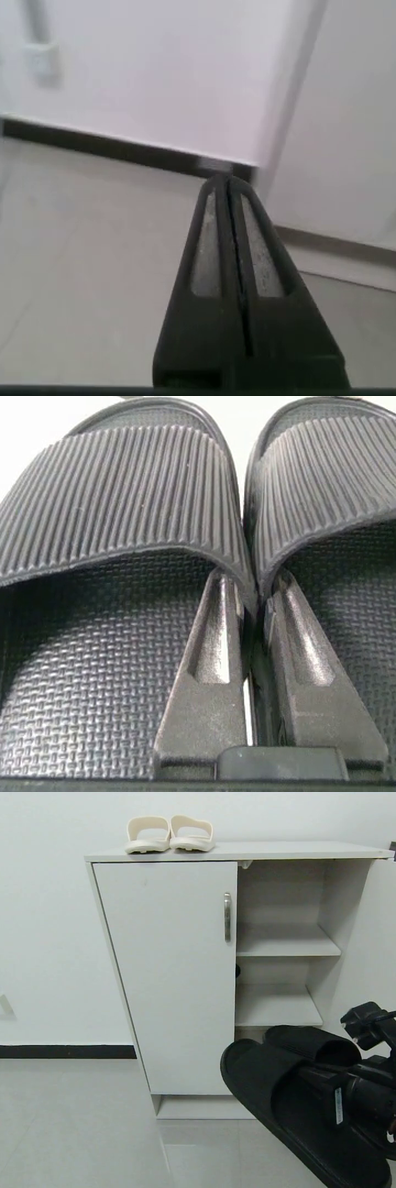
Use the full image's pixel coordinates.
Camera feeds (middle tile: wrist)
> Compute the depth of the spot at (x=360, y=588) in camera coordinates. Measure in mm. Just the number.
128
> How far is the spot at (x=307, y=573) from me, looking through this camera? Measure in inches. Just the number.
5.0
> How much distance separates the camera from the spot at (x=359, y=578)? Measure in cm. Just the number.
12.8
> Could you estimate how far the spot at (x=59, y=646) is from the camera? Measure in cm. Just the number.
12.7
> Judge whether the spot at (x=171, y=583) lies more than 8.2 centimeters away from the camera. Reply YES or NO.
YES
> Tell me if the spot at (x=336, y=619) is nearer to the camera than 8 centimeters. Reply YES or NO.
NO
